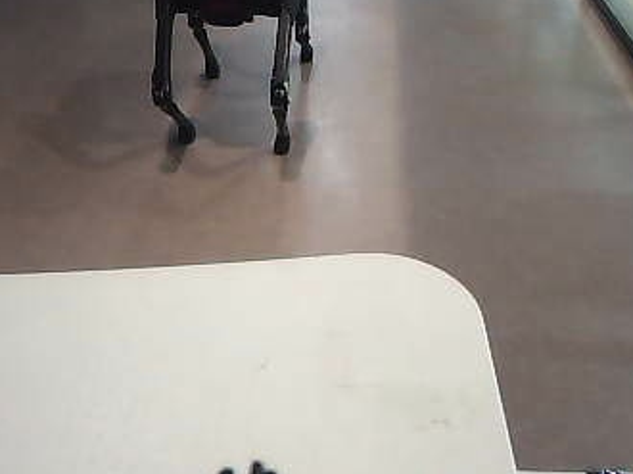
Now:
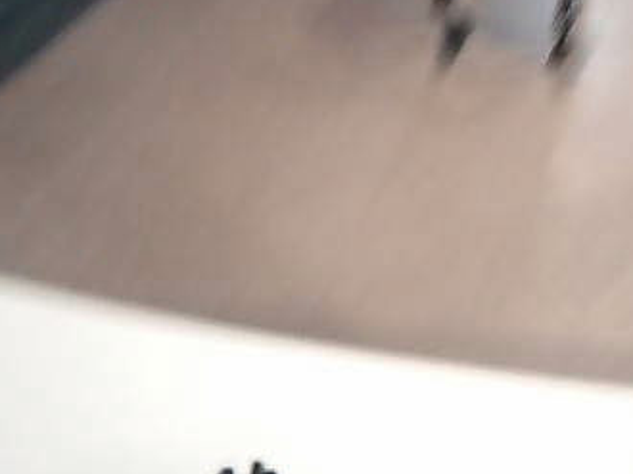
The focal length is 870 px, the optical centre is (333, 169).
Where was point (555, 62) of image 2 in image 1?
[280, 146]
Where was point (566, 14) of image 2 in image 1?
[280, 93]
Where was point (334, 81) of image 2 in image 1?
[59, 183]
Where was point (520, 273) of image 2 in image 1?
hidden
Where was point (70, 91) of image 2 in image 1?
out of view
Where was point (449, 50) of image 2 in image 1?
[178, 145]
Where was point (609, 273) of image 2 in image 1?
hidden
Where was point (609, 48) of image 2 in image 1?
[330, 130]
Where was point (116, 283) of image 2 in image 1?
out of view
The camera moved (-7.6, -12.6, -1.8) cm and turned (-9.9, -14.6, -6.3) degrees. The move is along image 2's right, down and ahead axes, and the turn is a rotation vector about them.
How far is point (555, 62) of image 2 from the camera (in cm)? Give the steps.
Same point in image 1: (280, 146)
Lens distortion: small
Without the rotation = (280, 146) rotated by (9.9, 14.6, 6.3) degrees = (517, -2)
Disparity in y = -2 - 62 = -64 px
Pixels from centre = -2 - 169 = -171 px
Depth = (focal length * move down - pixels from centre * move ahead) / disparity = (870 * (-12.6) - (-171) * (-1.8)) / (-64) = (-10962 - 307.8) / (-64) = -11269.8 / (-64) = 176.1 cm
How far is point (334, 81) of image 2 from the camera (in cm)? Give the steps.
Same point in image 1: (59, 183)
Lens distortion: small
Without the rotation = (59, 183) rotated by (9.9, 14.6, 6.3) degrees = (295, 16)
Disparity in y = 16 - 81 = -65 px
Pixels from centre = 16 - 169 = -153 px
Depth = (focal length * move down - pixels from centre * move ahead) / disparity = (870 * (-12.6) - (-153) * (-1.8)) / (-65) = (-10962 - 275.4) / (-65) = -11237.4 / (-65) = 172.9 cm
